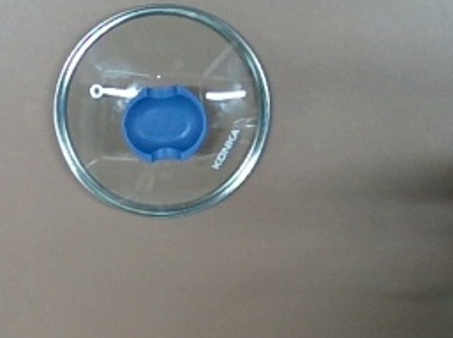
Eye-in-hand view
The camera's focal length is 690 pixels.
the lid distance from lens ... 498 mm
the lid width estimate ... 172 mm
